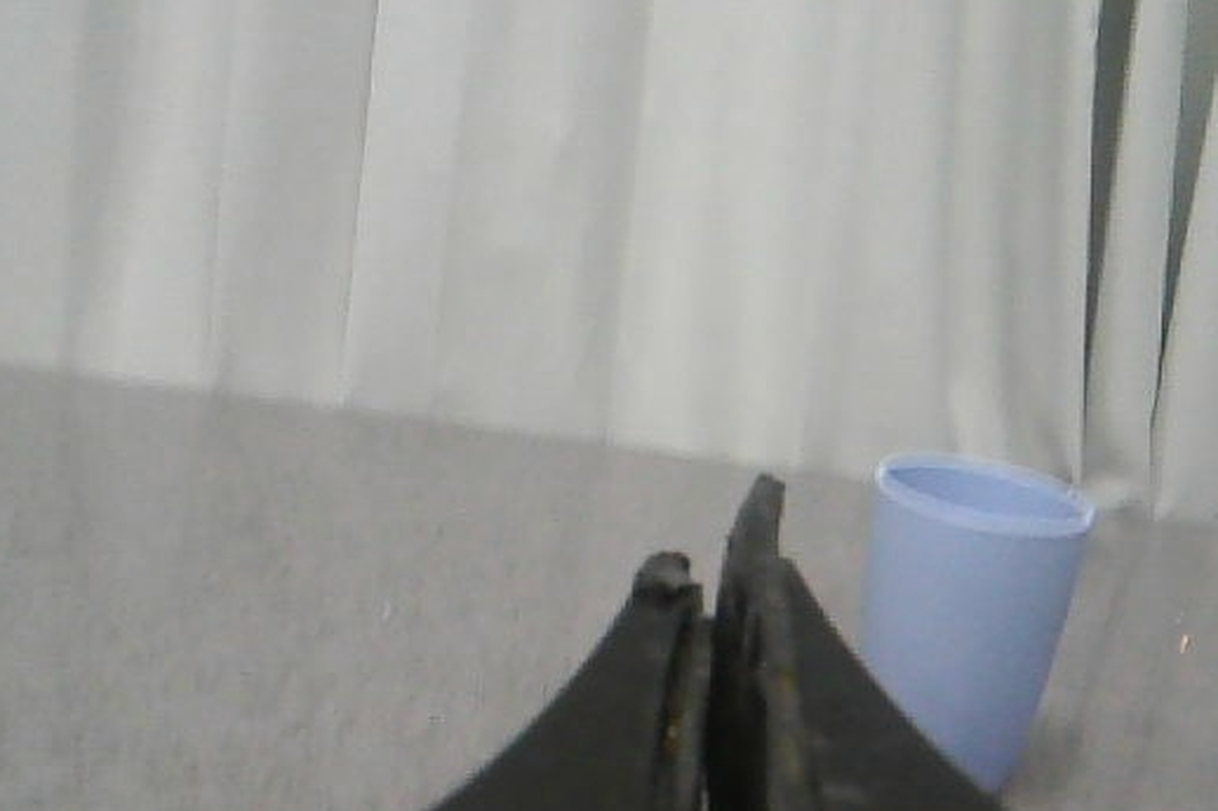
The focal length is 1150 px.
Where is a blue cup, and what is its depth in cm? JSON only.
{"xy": [976, 544], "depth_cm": 38.4}
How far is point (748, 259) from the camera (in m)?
0.794
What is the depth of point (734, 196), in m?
0.783
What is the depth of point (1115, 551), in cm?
75.0
